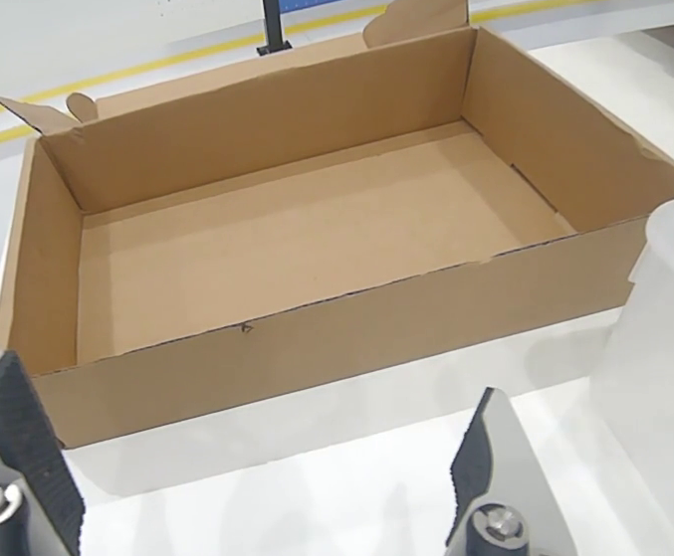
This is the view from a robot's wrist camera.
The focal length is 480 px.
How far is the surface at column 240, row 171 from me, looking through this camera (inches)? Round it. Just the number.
15

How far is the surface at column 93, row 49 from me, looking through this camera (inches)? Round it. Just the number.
65

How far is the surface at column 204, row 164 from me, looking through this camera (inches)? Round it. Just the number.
14

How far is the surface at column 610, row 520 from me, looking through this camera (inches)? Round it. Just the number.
8

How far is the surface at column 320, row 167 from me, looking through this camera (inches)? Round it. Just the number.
15

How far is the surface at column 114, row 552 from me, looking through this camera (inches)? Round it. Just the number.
7

